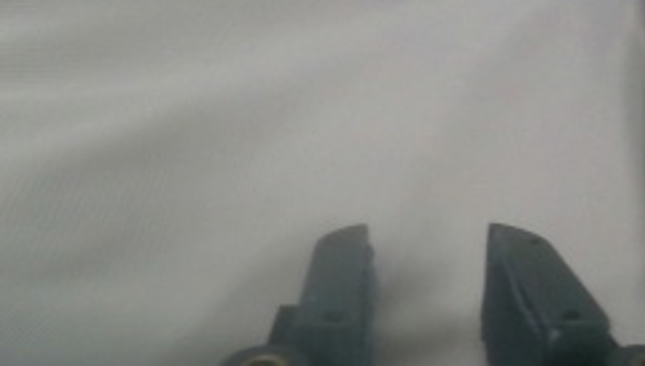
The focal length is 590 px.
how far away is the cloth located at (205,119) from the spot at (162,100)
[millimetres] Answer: 10 mm
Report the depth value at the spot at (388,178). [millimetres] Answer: 132 mm
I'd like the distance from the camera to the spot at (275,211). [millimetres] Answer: 123 mm
